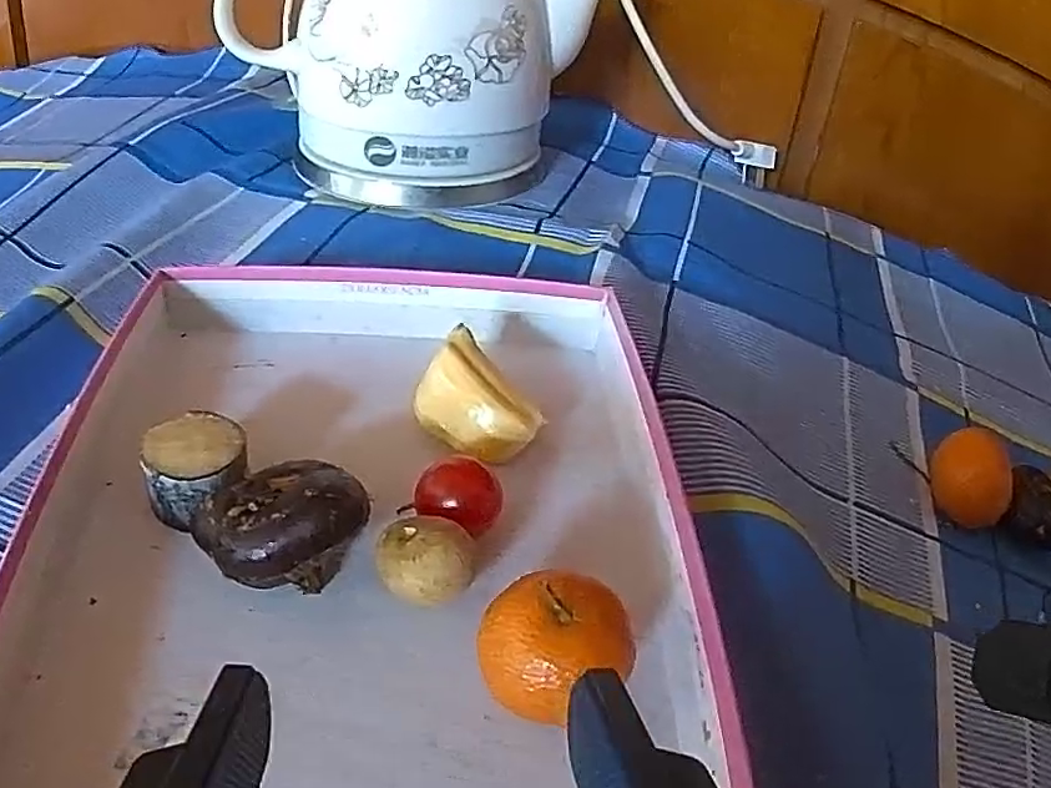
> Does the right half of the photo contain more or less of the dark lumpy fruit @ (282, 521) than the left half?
Less
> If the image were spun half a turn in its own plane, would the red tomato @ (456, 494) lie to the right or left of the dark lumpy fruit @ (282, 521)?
Left
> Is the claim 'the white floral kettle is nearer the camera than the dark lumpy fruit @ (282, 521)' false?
Yes
